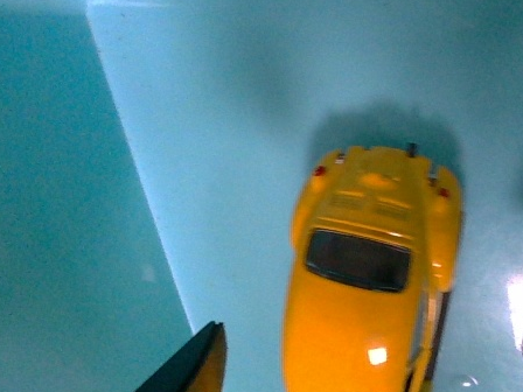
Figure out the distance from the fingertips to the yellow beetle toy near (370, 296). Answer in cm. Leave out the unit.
1.2
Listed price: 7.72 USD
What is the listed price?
7.72 USD
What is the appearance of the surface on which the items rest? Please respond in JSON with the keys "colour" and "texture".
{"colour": "pale blue", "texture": "smooth"}
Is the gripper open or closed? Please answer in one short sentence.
The gripper appears to be open.
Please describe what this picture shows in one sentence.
The picture shows a close-up, slightly blurred view from above of a yellow-orange toy car with a dark window, resting on a pale blue surface, with dark objects partly visible at the lower edge.
